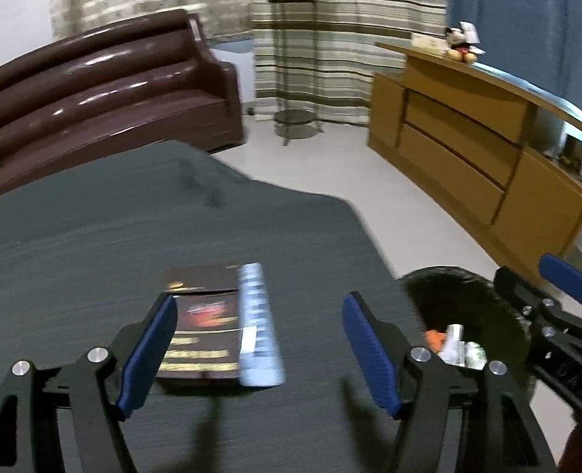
i need the depth for the black bin at (471, 324)
(a) 9 inches
(b) 14 inches
(c) 32 inches
(d) 21 inches
b

I'd like to know the distance between the dark table at (74, 250) and the blue-white tube at (260, 327).
(a) 14 inches
(b) 25 inches
(c) 8 inches
c

Does the blue-white tube at (260, 327) or pixel (207, 228) sit farther from the camera?
(a) the blue-white tube at (260, 327)
(b) pixel (207, 228)
b

Compute the depth difference, the dark table at (74, 250) minus pixel (401, 364).
(a) 10 inches
(b) 2 inches
(c) 6 inches
(d) 4 inches
c

Which sits further from the lens, pixel (186, 107) or the dark packet at (203, 324)?
(a) pixel (186, 107)
(b) the dark packet at (203, 324)
a

So how far away from us is pixel (434, 243) in this picture?
(a) 41 inches
(b) 9 inches
(c) 20 inches
(d) 4 inches
a

From this vantage point, how far off is pixel (270, 290)?
(a) 13 inches
(b) 38 inches
(c) 8 inches
(d) 23 inches
c

More than 2.1 inches between the camera and pixel (275, 431)?
(a) Yes
(b) No
a

